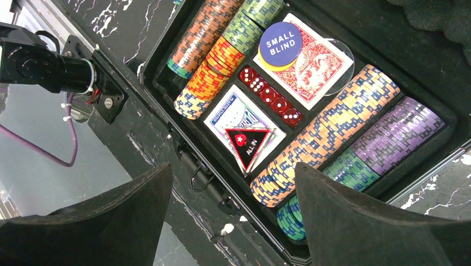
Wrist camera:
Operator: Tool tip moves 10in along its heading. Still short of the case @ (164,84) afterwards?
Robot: No.
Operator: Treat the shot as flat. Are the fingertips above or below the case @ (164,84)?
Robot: In the shot, the fingertips are below the case @ (164,84).
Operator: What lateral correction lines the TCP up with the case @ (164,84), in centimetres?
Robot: In the left-right direction, the case @ (164,84) is displaced from the claw by 9.7cm to the left.
